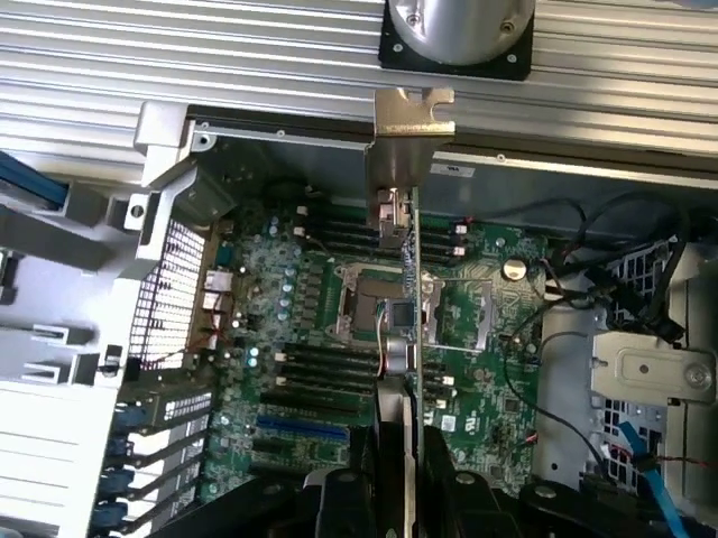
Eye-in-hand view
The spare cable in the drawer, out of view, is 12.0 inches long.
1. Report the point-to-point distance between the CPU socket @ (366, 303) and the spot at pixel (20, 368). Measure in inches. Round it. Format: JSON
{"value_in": 14}
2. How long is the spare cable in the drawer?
12.0 inches
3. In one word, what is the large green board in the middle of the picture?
Motherboard
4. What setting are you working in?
Inside an open computer case
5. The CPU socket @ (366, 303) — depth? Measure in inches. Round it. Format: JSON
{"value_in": 16}
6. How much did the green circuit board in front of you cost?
I can't tell its price from the photo.
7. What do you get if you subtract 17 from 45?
28
